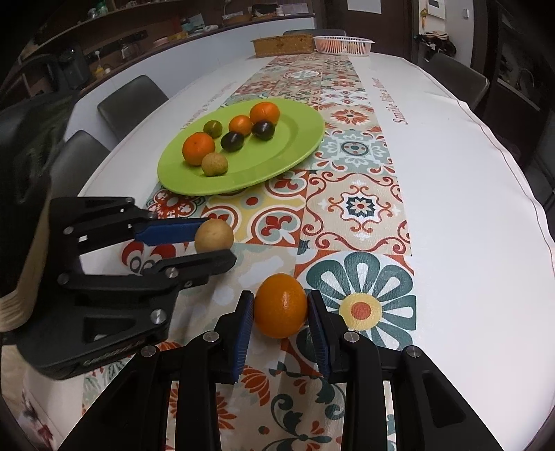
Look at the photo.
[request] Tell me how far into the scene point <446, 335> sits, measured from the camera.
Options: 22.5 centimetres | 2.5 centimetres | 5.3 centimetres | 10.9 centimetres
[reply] 10.9 centimetres
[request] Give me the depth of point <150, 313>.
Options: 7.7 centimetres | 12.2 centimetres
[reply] 7.7 centimetres
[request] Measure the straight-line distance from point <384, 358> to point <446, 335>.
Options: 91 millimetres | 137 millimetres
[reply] 91 millimetres
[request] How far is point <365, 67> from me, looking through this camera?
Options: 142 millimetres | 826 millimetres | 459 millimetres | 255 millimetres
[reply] 459 millimetres
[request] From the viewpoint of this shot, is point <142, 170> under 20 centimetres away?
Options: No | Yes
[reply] No
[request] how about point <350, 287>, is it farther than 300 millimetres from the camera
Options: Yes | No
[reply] No
